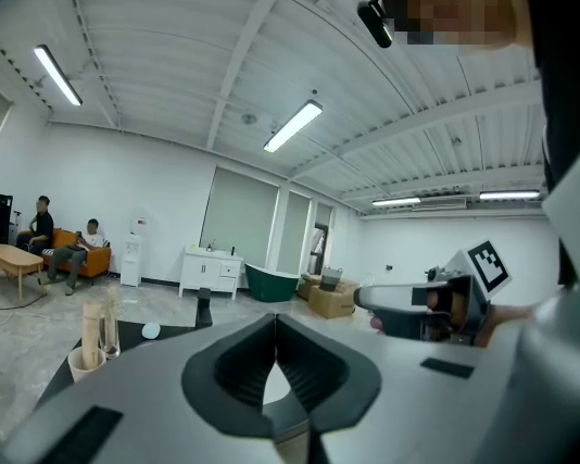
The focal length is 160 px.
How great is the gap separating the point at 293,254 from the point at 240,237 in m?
1.437

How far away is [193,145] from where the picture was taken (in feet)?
8.308

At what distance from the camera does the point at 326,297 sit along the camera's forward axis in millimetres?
2849

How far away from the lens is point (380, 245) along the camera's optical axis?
473.5 cm

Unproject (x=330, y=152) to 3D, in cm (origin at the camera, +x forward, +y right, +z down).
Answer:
(238.0, 64.3, -121.7)

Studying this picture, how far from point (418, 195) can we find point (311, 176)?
269.3 centimetres

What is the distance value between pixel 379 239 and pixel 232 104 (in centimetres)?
497.7

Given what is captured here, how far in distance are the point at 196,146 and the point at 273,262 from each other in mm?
2915

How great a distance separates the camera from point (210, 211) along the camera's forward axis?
2.981m

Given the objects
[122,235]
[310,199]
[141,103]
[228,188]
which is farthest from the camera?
[310,199]

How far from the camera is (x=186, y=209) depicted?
2692mm

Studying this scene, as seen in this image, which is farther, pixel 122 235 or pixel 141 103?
pixel 122 235

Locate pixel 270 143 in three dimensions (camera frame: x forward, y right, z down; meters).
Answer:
(2.194, -0.254, -1.276)

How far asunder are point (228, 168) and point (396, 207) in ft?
15.125

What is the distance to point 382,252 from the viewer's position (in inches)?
182.55

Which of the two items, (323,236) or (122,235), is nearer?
(122,235)

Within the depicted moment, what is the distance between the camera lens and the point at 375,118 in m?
1.760

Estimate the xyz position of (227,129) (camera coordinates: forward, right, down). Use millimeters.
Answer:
(2364, -1010, -1727)

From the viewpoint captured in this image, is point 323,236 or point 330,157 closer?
point 330,157

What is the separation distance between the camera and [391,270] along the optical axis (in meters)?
4.340

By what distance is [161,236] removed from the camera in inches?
95.59

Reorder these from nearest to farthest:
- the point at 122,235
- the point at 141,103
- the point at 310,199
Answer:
the point at 141,103
the point at 122,235
the point at 310,199

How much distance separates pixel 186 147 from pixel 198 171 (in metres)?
0.559
